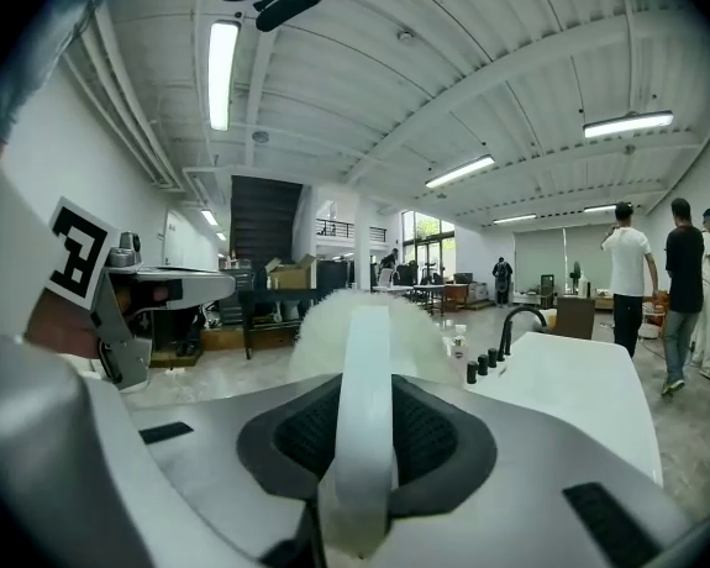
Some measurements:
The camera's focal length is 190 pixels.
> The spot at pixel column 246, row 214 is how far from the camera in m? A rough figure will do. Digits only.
3.5
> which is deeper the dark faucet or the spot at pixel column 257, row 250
spot at pixel column 257, row 250
